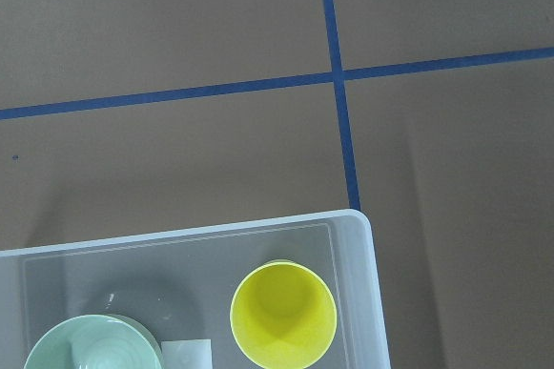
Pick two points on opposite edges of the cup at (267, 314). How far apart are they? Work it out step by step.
Physical size ≈ 8.1 cm
Edge pixels: (230, 314), (336, 314)
Size in pixels = 336 - 230 = 106 px
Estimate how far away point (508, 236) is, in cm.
40.2
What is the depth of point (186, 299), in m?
0.408
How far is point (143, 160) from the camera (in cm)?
42.5
